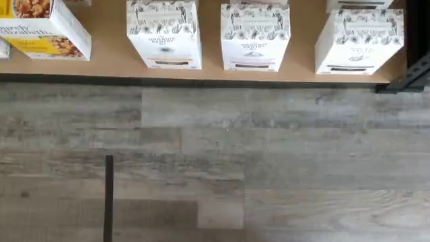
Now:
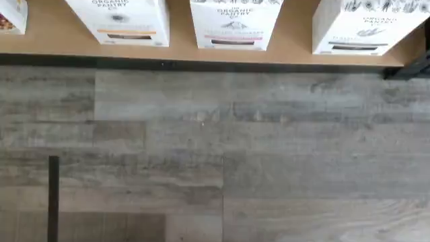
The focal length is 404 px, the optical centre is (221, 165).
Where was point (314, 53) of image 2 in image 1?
[317, 73]
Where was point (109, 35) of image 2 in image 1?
[156, 61]
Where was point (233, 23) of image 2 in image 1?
[252, 53]
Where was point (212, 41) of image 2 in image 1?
[236, 65]
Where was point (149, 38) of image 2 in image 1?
[187, 63]
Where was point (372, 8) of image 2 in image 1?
[357, 41]
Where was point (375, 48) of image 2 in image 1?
[364, 69]
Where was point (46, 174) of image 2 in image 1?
[103, 170]
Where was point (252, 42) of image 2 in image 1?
[267, 66]
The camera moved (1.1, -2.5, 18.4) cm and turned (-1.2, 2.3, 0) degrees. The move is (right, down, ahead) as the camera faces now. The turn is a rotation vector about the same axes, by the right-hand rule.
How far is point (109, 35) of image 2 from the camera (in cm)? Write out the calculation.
In image 1: (156, 61)
Lens distortion: small
Corrected for the turn = (156, 61) rotated by (1.2, -2.3, 0) degrees = (139, 51)
Parallax in x = 139 − 109 = 30 px
Pixels from centre = 139 − 221 = -82 px
Depth = (focal length × move right − pixels from centre × move ahead) ÷ parallax = (404 × 1.1 − (-82) × 18.4) ÷ 30 = (444.4 − (-1508.8)) ÷ 30 = 1953.2 ÷ 30 = 65.1 cm
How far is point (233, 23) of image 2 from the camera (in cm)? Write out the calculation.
In image 1: (252, 53)
Lens distortion: small
Corrected for the turn = (252, 53) rotated by (1.2, -2.3, 0) degrees = (236, 44)
Parallax in y = 44 − 23 = 21 px
Pixels from centre = 44 − 165 = -121 px
Depth = (focal length × move down − pixels from centre × move ahead) ÷ parallax = (404 × (-2.5) − (-121) × 18.4) ÷ 21 = (-1010 − (-2226.4)) ÷ 21 = 1216.4 ÷ 21 = 57.9 cm
